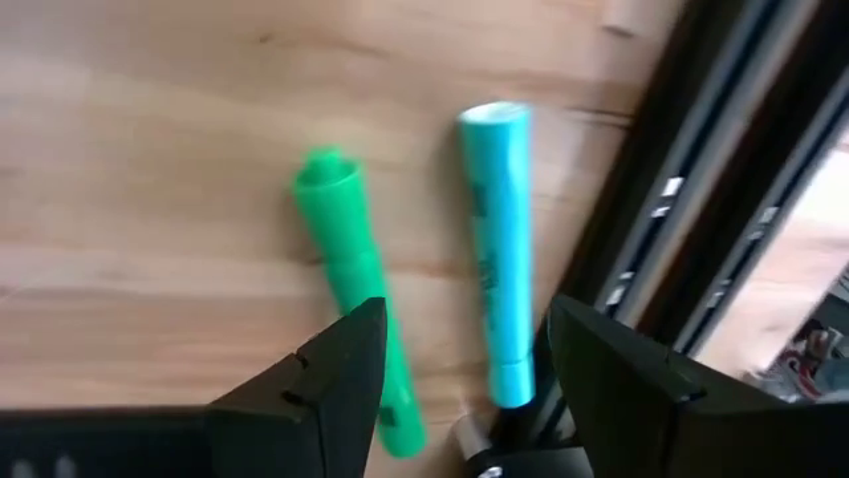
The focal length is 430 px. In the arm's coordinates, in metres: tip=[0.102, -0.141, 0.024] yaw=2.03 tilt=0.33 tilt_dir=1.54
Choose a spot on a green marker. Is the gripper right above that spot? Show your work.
Green marker: pixel (328, 187)
Where the gripper would land: (426, 235)
Gap right in the image ≈ -0.031 m
Gap up in the image ≈ 0.028 m
Image right, in the arm's axes = (cos(yaw), sin(yaw)) = (cos(2.03), sin(2.03)) = (-0.443, 0.896)
Image up, in the arm's axes = (-sin(yaw), cos(yaw)) = (-0.896, -0.443)
Move = gap right · image right + gap up · image up = -0.031 · (-0.443, 0.896) + 0.028 · (-0.896, -0.443) = (-0.011, -0.040) m
New position = tip + move = (0.102, -0.141) + (-0.011, -0.040) = (0.091, -0.181) m
Length of the move = √((-0.011)² + (-0.040)²) = 0.041 m
Lined up (within 0.02 m)? 0.041 ≥ 0.02, so no
